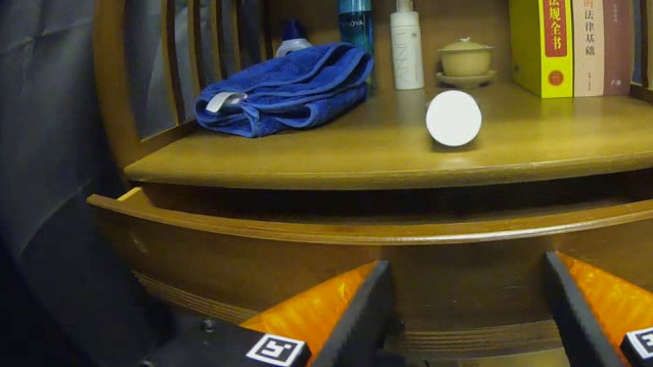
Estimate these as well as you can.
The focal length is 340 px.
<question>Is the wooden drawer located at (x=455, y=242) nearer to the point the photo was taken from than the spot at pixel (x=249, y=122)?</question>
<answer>Yes.</answer>
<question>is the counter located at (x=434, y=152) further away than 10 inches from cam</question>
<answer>No.</answer>
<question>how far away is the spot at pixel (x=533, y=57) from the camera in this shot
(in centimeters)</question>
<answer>30.2 centimeters.</answer>
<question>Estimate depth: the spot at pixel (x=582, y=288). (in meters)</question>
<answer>0.090 meters.</answer>
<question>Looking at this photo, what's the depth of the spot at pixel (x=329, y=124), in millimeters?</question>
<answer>335 millimeters.</answer>
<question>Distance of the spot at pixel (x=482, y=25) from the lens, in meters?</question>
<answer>0.411 meters.</answer>
